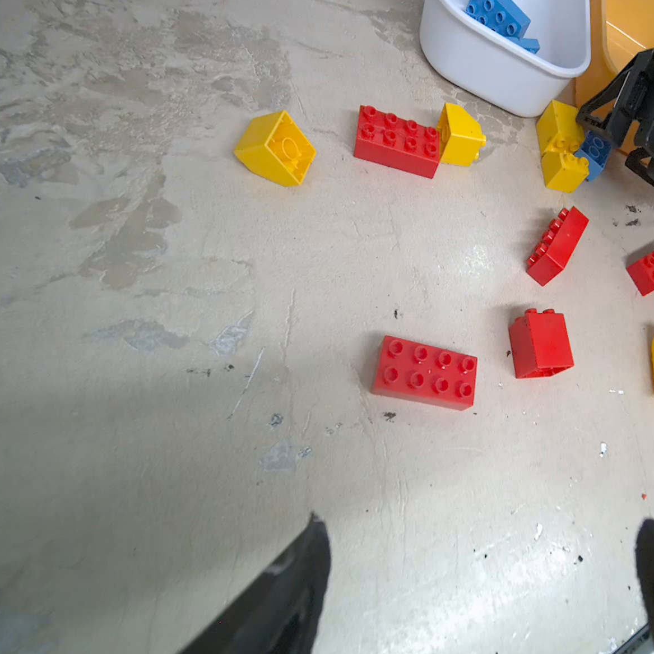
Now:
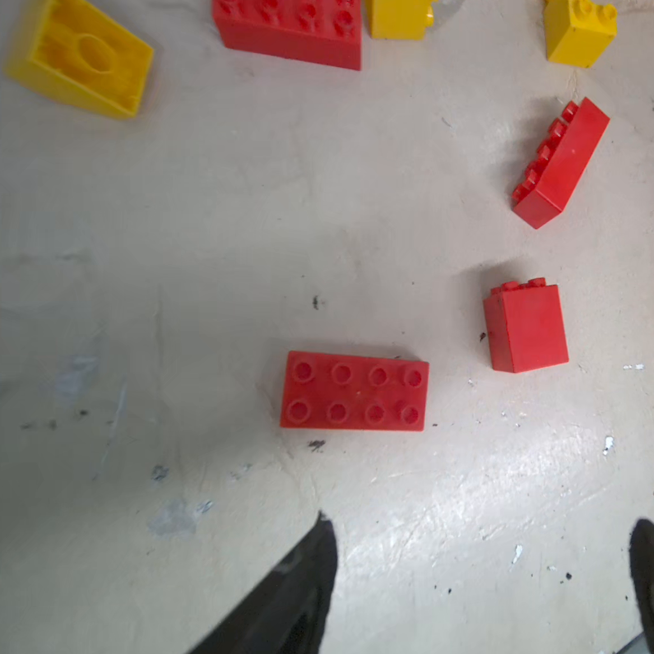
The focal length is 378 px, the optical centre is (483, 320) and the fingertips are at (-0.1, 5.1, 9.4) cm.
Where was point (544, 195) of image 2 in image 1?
[552, 258]
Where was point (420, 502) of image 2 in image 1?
[463, 474]
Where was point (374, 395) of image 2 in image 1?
[442, 373]
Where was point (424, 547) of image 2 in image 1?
[465, 513]
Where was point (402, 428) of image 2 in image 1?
[459, 401]
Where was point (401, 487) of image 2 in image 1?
[449, 459]
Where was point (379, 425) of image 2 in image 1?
[444, 395]
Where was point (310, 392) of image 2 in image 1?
[399, 363]
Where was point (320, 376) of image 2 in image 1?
[406, 354]
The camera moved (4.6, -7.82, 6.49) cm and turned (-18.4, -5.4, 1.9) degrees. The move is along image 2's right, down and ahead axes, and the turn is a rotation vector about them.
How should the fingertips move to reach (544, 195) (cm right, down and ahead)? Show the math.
Match in image 1: (552, 258)
Lens distortion: small
With the camera's turn undone = (552, 258) rotated by (18.4, 5.4, -1.9) degrees = (596, 115)
Parallax in y = 115 - 195 = -80 px
Pixels from centre = 115 - 320 = -205 px
Depth = (focal length * move down - pixels from centre * move ahead) / parallax = (378 * (-7.82) - (-205) * 6.49) / (-80) = (-2955.96 - (-1330.45)) / (-80) = -1625.51 / (-80) = 20.3 cm
Right of the camera ~ 3.3 cm
Down from the camera ~ -6.3 cm
Offset = (right, down, depth) - fingertips = (3.3, -6.3, 20.3) - (-0.1, 5.1, 9.4) = (3.4, -11.4, 10.9) cm
Between the fingers? no
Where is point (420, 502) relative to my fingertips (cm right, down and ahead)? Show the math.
Match in image 1: (463, 474)
Lens distortion: small
With the camera's turn undone = (463, 474) rotated by (18.4, 5.4, -1.9) degrees = (502, 345)
Parallax in y = 345 - 502 = -157 px
Pixels from centre = 345 - 320 = 25 px
Depth = (focal length * move down - pixels from centre * move ahead) / parallax = (378 * (-7.82) - 25 * 6.49) / (-157) = (-2955.96 - 162.25) / (-157) = -3118.21 / (-157) = 19.9 cm
Right of the camera ~ -3.3 cm
Down from the camera ~ 9.0 cm
Offset = (right, down, depth) - fingertips = (-3.3, 9.0, 19.9) - (-0.1, 5.1, 9.4) = (-3.2, 3.9, 10.5) cm
Between the fingers? no
